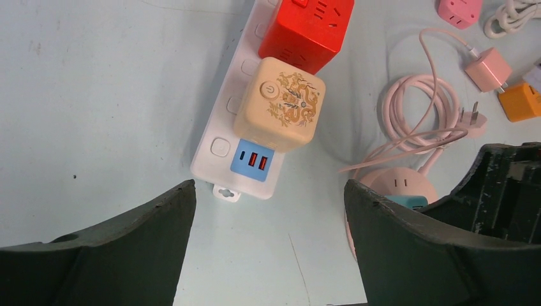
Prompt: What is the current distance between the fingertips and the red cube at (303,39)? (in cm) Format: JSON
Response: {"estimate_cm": 13.4}

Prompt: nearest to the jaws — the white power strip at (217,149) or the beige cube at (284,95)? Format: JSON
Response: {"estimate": "beige cube"}

